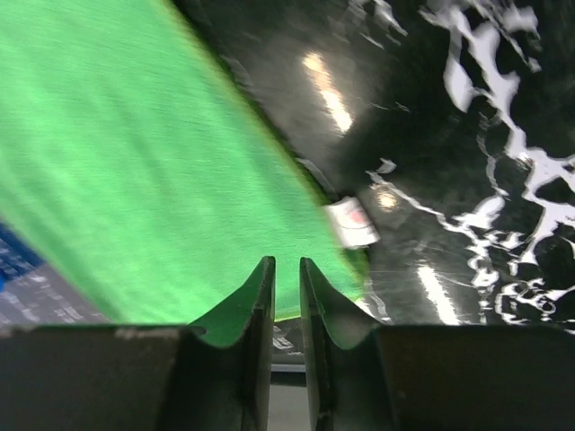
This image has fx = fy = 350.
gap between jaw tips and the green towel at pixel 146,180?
About 10.7 cm.
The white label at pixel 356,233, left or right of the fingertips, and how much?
3.3 cm to the right, roughly.
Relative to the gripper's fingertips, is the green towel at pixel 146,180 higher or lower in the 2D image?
In the 2D image, the green towel at pixel 146,180 appears higher than the gripper's fingertips.
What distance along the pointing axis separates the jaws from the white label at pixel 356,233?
Still 2.3 cm.
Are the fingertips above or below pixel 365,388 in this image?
In the image, the fingertips are above pixel 365,388.
